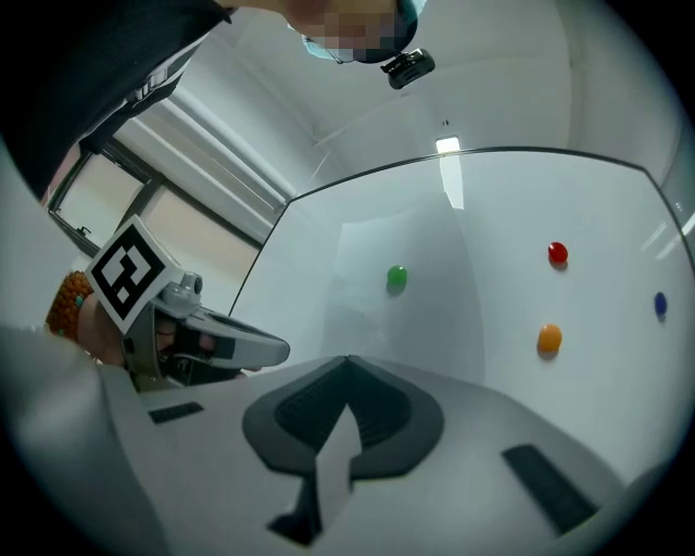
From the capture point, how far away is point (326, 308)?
29.4 cm

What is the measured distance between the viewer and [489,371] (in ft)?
0.423

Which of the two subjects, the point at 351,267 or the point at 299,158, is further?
the point at 299,158

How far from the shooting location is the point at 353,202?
397mm

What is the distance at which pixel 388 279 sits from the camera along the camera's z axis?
24.1cm

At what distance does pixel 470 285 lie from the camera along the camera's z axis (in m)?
0.179

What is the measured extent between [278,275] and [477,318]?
0.451m

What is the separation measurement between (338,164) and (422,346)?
2352 mm

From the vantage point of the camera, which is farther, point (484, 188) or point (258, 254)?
point (258, 254)

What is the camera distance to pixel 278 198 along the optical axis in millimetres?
1187

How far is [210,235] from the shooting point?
1377 mm

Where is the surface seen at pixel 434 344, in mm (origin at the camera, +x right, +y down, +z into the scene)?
(104, 81, 176)

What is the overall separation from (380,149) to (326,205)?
1.700m

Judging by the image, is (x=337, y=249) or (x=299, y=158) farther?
(x=299, y=158)

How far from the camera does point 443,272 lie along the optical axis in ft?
0.677

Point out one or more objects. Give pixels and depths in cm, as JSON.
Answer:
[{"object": "paper", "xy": [407, 326], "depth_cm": 20.4}]

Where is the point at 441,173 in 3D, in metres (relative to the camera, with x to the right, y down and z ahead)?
(0.194, -0.217, 0.280)

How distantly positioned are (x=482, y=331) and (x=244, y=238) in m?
2.068
